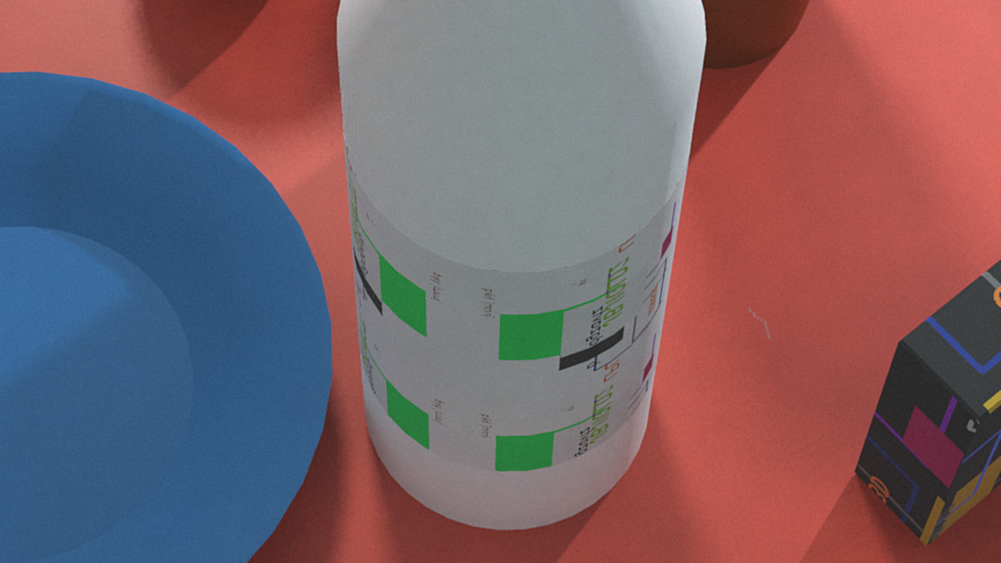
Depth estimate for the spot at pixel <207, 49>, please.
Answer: Approximately 77.7 cm.
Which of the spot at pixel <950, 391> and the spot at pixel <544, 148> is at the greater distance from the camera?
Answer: I'd go with the spot at pixel <950, 391>.
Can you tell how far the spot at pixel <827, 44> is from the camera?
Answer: Estimated at 78.1 cm.
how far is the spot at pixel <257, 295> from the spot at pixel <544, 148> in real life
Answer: Best guess: 20.2 cm.
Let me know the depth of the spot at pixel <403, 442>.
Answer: It's roughly 68.9 cm from the lens.
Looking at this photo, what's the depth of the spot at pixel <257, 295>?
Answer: It's 72.7 cm away.
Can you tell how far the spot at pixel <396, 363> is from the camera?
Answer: Its depth is about 64.9 cm.
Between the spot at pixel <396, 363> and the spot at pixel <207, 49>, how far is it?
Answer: About 16.5 cm apart.
